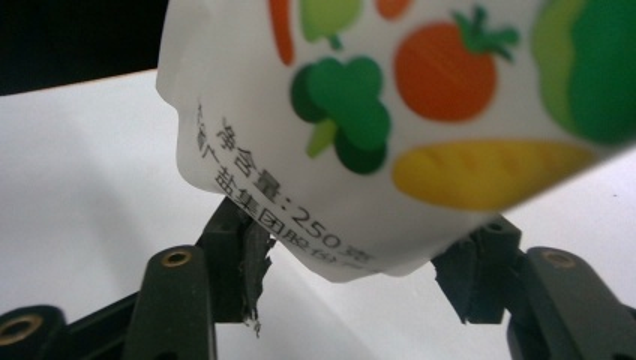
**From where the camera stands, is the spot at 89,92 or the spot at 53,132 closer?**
Of the spot at 89,92 and the spot at 53,132, the lower depth value goes to the spot at 53,132.

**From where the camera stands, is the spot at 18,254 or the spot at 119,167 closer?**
Of the spot at 18,254 and the spot at 119,167, the lower depth value goes to the spot at 18,254.

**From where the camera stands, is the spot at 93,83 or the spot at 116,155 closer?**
Of the spot at 93,83 and the spot at 116,155, the lower depth value goes to the spot at 116,155.

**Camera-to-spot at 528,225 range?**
Looking through the camera, the spot at 528,225 is about 19.9 cm away.

